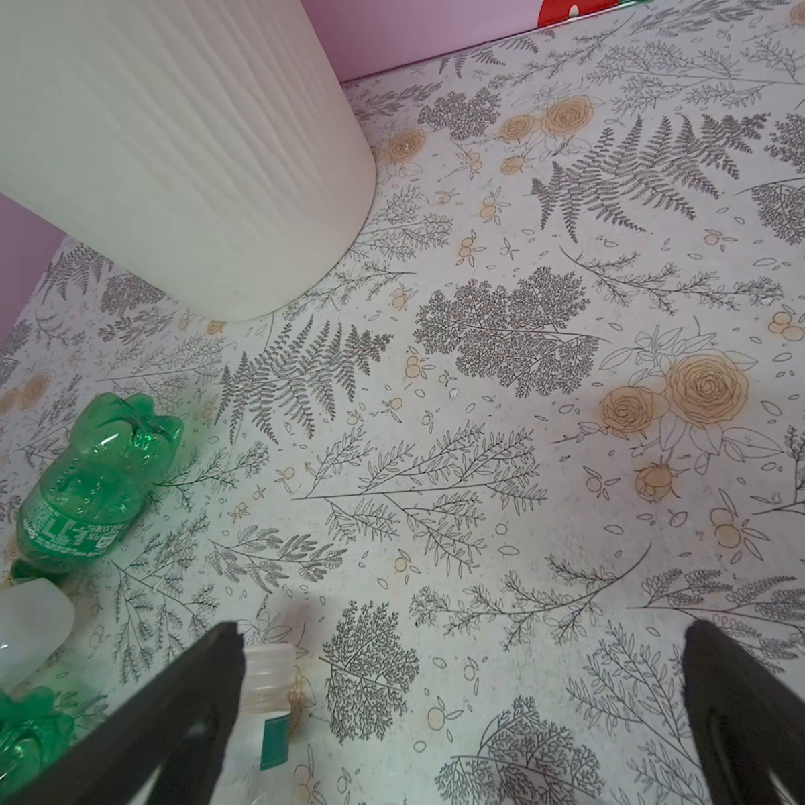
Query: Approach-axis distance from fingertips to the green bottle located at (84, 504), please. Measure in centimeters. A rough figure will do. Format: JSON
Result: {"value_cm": 18}
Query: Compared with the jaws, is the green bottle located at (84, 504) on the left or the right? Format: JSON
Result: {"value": "left"}
